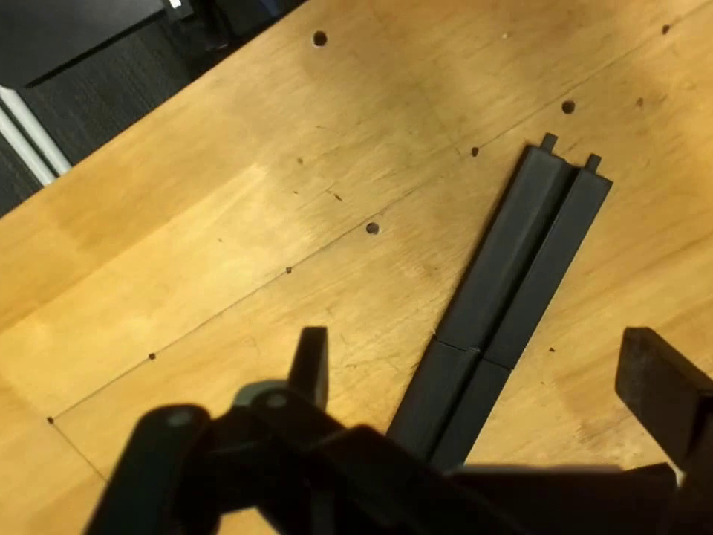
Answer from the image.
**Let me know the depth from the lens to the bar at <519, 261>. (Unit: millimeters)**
around 396 mm

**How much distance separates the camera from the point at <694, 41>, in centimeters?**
around 35.9 cm

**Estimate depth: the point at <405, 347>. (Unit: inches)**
around 16.5 in

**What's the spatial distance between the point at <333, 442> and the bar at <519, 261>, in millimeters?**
around 329 mm

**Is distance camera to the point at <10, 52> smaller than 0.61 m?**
yes

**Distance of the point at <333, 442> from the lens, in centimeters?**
around 9.4 cm

